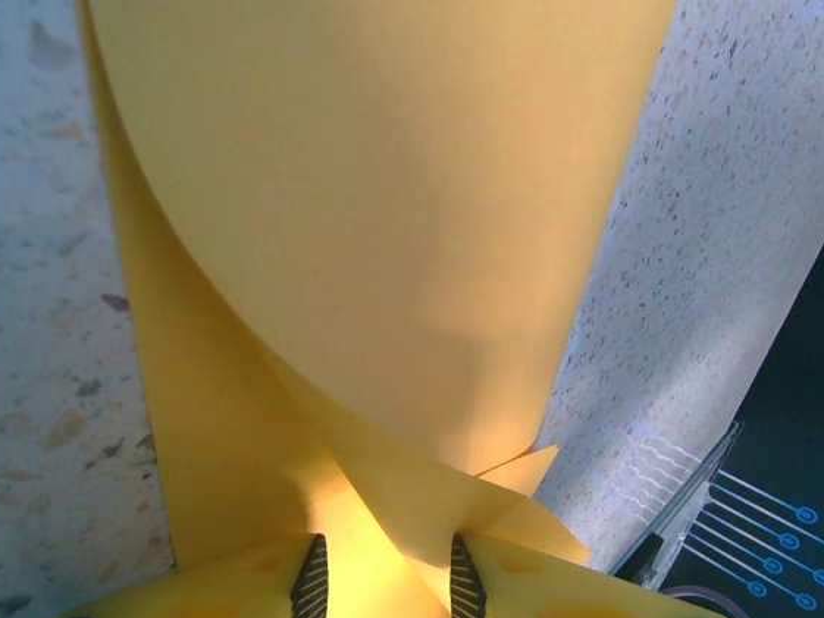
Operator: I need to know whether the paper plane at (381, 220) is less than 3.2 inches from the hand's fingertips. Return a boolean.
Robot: True
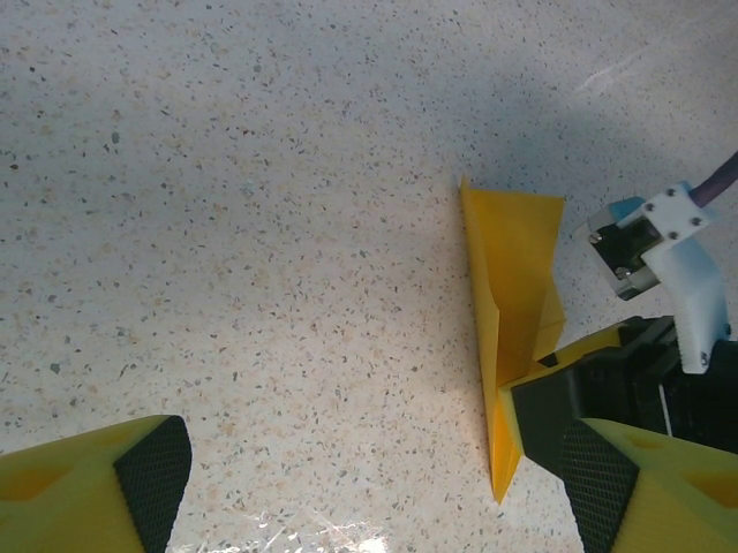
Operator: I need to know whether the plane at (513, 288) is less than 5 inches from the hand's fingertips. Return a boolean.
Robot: False
